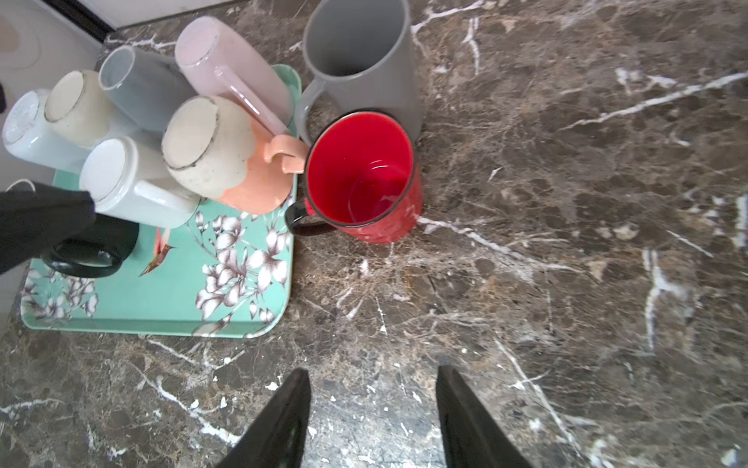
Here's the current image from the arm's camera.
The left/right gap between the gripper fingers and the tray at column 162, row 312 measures 10 inches to the left.
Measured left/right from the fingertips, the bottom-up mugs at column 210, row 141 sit 5 inches to the left.
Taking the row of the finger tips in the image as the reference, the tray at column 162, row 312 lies above it.
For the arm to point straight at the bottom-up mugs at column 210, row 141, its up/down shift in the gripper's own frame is 2 inches up.
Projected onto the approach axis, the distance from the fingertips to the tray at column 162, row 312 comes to 7 inches.
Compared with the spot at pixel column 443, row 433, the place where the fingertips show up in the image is higher.
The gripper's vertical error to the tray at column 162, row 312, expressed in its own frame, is 6 inches down.
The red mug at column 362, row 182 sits 8 inches from the gripper's fingertips.
